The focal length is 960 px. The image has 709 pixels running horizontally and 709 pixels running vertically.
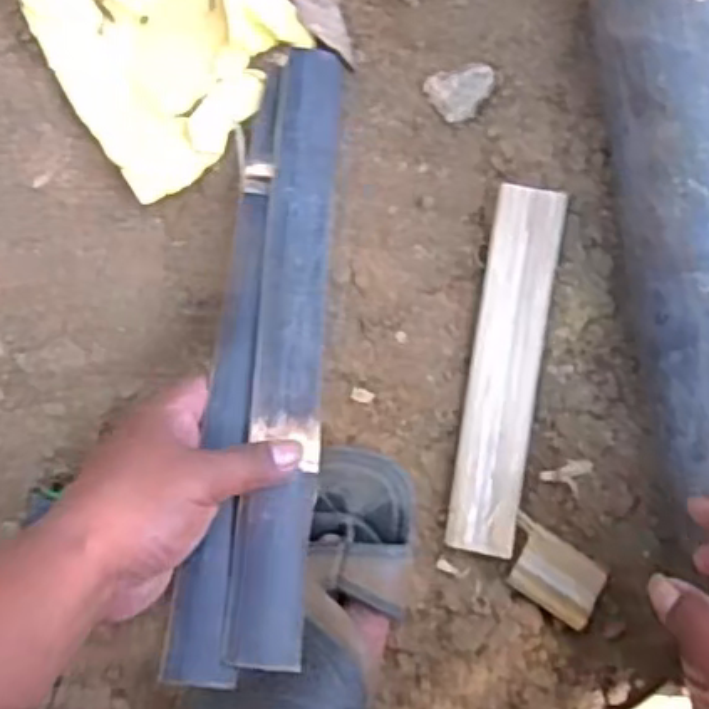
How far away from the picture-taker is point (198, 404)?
1.684 ft

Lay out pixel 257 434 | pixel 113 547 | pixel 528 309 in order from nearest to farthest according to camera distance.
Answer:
pixel 113 547 → pixel 257 434 → pixel 528 309

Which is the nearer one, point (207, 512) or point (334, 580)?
point (207, 512)

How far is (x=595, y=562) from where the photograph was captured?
58.4cm

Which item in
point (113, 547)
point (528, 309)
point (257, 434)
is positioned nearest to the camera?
point (113, 547)

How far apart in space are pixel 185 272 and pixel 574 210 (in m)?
0.237

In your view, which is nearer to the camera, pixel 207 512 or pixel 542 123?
pixel 207 512

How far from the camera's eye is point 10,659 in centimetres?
37.5

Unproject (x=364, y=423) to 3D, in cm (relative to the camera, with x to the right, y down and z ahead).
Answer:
(0.6, 3.9, 59.0)

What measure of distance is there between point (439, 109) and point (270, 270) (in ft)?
0.493

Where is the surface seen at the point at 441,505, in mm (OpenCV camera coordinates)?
(52, 88, 587)

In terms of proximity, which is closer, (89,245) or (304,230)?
(304,230)

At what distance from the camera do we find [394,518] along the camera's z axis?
578 millimetres

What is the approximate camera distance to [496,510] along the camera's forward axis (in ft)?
1.883

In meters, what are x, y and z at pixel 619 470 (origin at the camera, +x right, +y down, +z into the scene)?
(0.156, 0.066, 0.578)

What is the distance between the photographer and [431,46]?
57.8 centimetres

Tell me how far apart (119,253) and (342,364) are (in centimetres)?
15.5

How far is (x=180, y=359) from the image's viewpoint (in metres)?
0.602

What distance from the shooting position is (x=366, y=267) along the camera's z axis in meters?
0.584

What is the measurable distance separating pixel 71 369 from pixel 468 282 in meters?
0.250

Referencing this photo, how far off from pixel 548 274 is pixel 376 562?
19.2cm

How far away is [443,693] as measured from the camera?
595 millimetres

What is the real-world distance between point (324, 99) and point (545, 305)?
18.0cm
